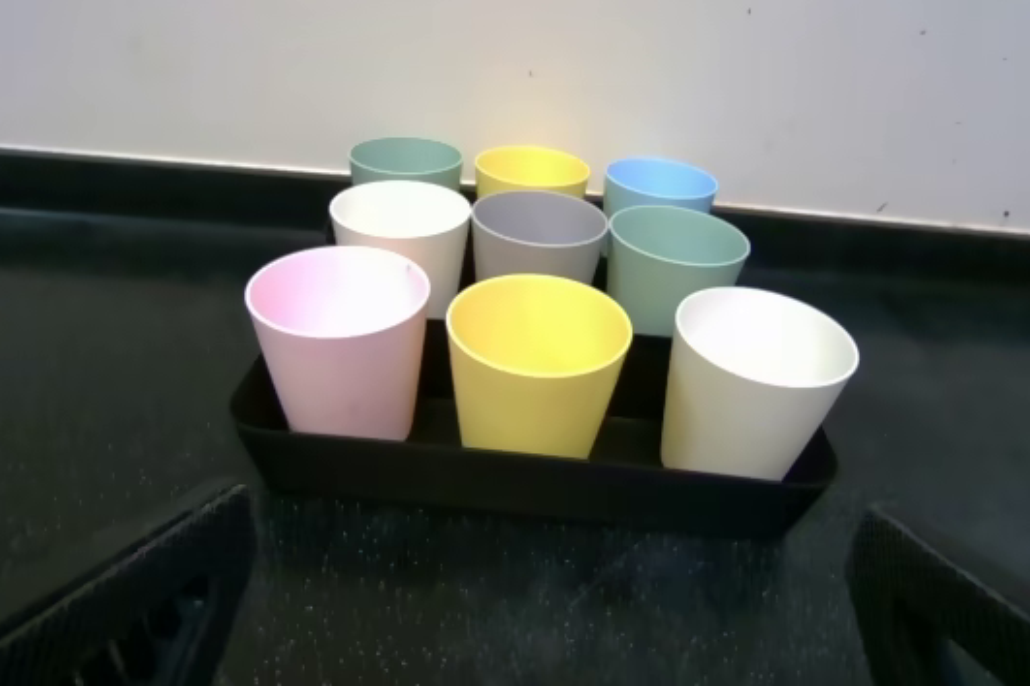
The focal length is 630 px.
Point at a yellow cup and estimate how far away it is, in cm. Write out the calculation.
Location: (540, 330)
Opposite edges: (526, 452), (544, 275)
Size in the image = √((544 - 526)² + (452 - 275)²) = 178 px
Real size ≈ 8.1 cm
Depth = focal length · real size / size in the image = 630 · 8.1 / 178 = 28.7 cm
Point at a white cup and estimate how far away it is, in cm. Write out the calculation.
Location: (763, 355)
Opposite edges: (750, 475), (772, 292)
Size in the image = √((772 - 750)² + (475 - 292)²) = 184 px
Real size ≈ 8.3 cm
Depth = focal length · real size / size in the image = 630 · 8.3 / 184 = 28.4 cm
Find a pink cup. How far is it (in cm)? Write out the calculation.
Location: (336, 297)
Opposite edges: (326, 432), (341, 246)
Size in the image = √((341 - 326)² + (432 - 246)²) = 187 px
Real size ≈ 8.5 cm
Depth = focal length · real size / size in the image = 630 · 8.5 / 187 = 28.6 cm
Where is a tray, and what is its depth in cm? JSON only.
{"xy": [617, 489], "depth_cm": 27.0}
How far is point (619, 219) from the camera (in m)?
0.360
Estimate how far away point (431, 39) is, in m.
0.422
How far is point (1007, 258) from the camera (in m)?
0.481
